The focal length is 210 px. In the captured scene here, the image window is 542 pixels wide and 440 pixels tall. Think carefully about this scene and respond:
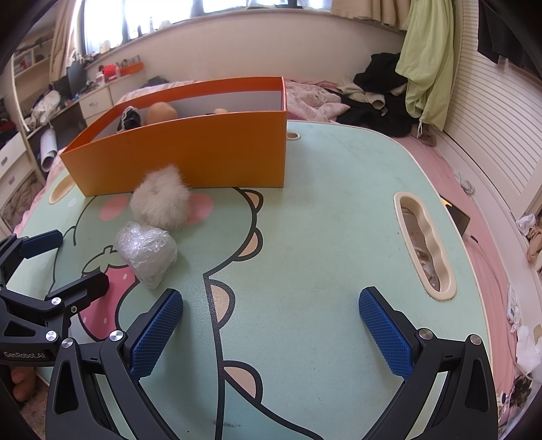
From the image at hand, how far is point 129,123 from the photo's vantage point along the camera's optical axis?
0.181 m

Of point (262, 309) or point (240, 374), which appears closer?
point (240, 374)

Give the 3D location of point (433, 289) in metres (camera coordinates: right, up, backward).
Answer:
(0.114, -0.042, -0.109)

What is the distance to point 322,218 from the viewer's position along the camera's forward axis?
15.2 cm

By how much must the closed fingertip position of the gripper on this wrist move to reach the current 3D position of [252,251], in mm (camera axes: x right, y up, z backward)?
(-13, 22, -5)

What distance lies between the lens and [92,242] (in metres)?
0.138

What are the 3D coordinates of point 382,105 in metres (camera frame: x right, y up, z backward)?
(0.594, 0.663, -0.851)

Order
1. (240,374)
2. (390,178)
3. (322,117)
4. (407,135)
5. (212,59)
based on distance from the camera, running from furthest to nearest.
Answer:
(212,59) > (407,135) > (322,117) > (390,178) > (240,374)

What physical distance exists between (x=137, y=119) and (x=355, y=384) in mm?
317

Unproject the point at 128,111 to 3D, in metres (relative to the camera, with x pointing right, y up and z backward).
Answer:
(-0.169, 0.141, -0.177)

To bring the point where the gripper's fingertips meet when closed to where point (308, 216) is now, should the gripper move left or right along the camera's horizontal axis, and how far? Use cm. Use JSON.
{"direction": "right", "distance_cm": 2.7}

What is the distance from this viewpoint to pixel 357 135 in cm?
23.8

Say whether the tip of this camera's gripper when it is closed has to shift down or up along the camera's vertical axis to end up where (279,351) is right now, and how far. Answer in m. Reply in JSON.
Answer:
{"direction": "down", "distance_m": 0.027}

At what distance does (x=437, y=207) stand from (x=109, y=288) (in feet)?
0.966

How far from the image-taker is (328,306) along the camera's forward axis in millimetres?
111

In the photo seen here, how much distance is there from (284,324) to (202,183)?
0.129m

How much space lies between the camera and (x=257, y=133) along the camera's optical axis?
0.130m

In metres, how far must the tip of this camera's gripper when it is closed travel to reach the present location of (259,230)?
0.041

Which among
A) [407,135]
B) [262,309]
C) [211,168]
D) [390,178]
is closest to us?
[262,309]

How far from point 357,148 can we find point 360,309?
18.6 centimetres

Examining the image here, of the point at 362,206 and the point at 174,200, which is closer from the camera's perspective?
the point at 174,200

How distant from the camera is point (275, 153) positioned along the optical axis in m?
0.144

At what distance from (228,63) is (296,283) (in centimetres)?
147.8

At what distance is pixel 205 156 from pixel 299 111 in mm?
514

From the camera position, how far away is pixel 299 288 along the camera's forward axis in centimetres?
11.8

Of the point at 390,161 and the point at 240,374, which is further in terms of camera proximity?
the point at 390,161

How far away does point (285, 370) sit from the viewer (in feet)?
0.291
